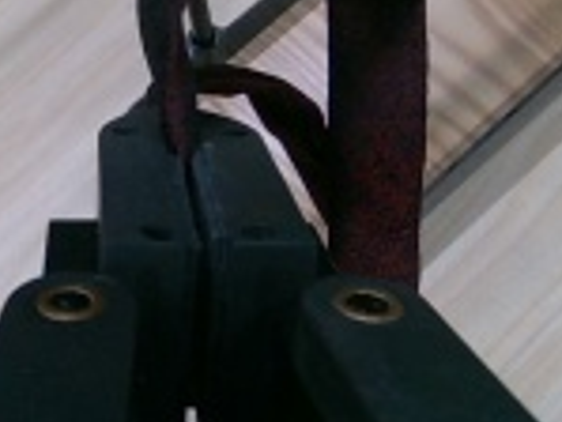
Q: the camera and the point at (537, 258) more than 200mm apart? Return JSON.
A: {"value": true}
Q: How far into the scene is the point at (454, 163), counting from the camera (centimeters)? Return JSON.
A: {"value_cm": 29.4}
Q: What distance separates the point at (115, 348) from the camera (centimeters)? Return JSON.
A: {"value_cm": 6.9}
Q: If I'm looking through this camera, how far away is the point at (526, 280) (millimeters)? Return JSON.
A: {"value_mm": 304}
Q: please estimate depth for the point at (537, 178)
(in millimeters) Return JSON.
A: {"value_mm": 316}
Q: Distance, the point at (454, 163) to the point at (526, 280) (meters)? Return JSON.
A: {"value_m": 0.048}
